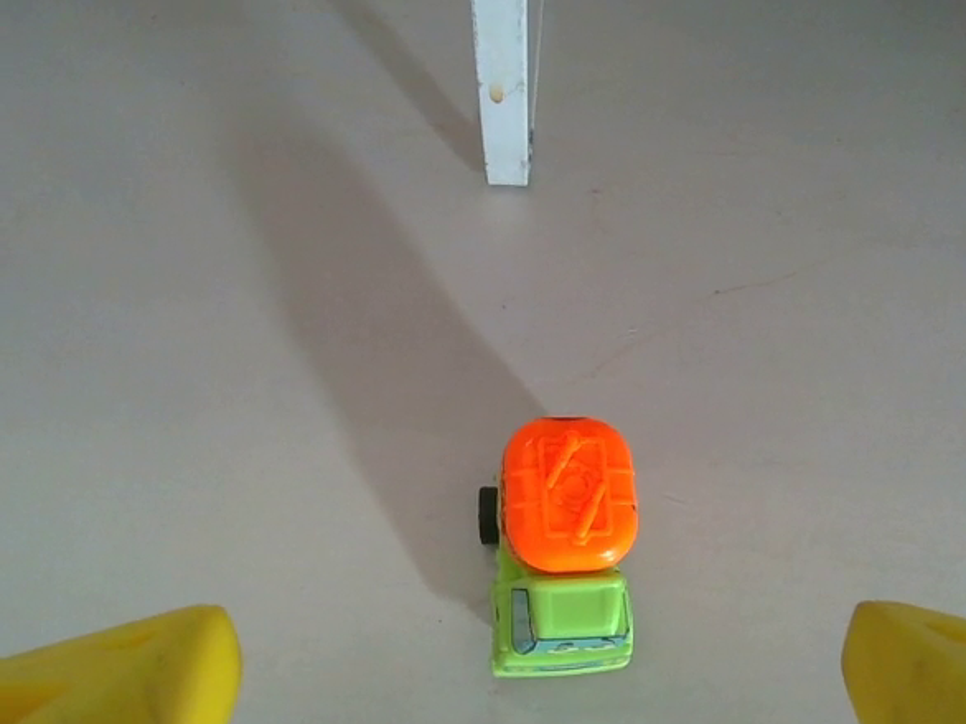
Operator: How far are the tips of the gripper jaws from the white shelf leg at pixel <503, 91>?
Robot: approx 12 cm
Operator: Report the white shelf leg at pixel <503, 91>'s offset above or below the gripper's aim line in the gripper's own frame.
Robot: up 7 cm
